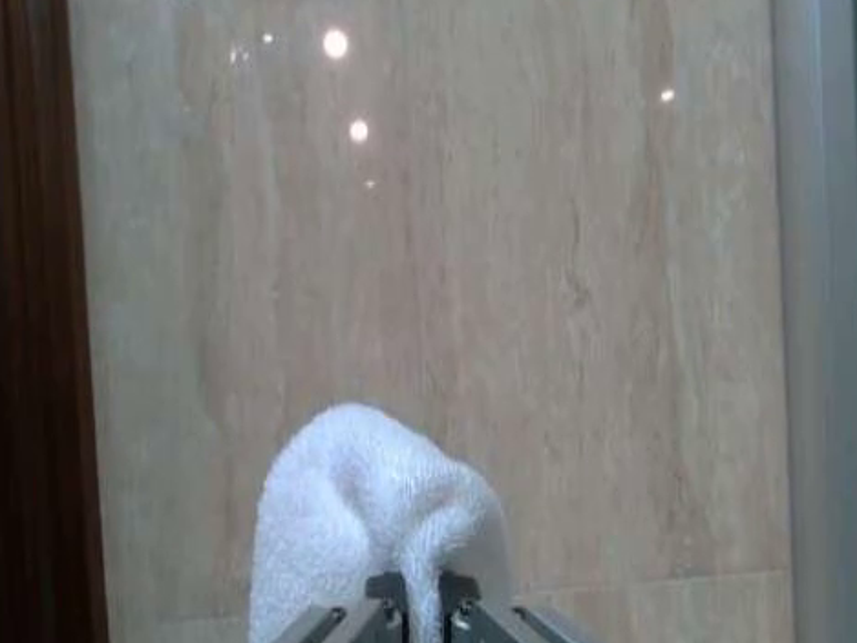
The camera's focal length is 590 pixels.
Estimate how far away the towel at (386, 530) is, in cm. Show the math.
Real span: about 9.7 cm
Edge pixels: (256, 527), (505, 533)
Span in the image = sqrt((505 - 256)^2 + (533 - 527)^2) = 249 px
Distance = focal length * real span / span in the image = 590 * 9.7 / 249 = 23.0 cm
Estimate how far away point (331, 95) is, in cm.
42.9
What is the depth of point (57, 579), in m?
0.422
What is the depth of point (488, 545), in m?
0.209
